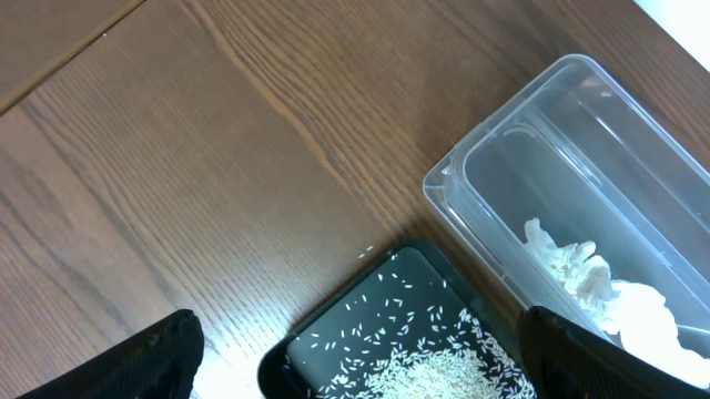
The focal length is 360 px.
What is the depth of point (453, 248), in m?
0.347
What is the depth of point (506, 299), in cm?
33.9
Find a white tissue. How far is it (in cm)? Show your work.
Pixel: (622, 304)
Edge pixels: (599, 326), (636, 283)
Apparent span = √((636 − 599)² + (326 − 283)²) = 57 px
Real span ≈ 4.9 cm
Depth = focal length × real span ÷ apparent span = 360 × 4.9 ÷ 57 = 30.9 cm
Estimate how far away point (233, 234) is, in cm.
35.1
